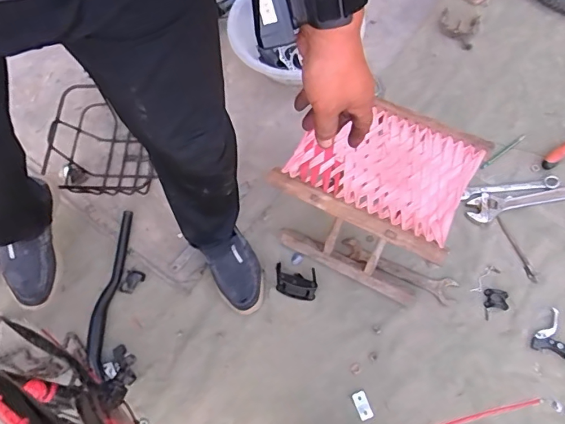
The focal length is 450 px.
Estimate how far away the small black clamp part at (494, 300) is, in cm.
95.6
